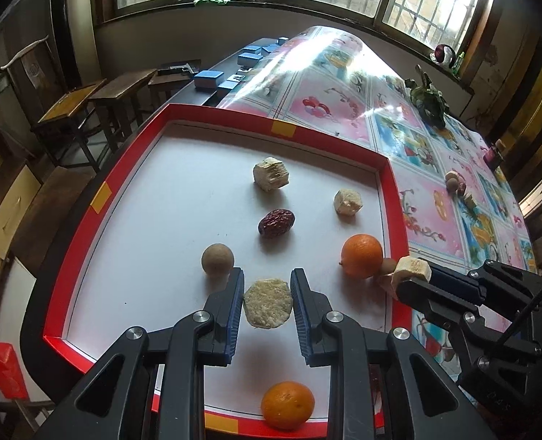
How far away from the viewer does point (x=194, y=37) sit? -> About 983 mm.
So how far away from us is point (x=224, y=70) in this picture? -> About 340 mm.
What distance is point (x=293, y=129) from the camera at? -> About 226 mm.
Is it more than 990 mm from the camera to point (x=418, y=116)? Yes or no? -> No.
Camera distance of point (x=273, y=233)? -> About 168 mm.
Can you tell how far point (x=123, y=267) is from the camera? -> About 143 mm.
Estimate the camera's range to point (x=223, y=64). -> About 362 mm.
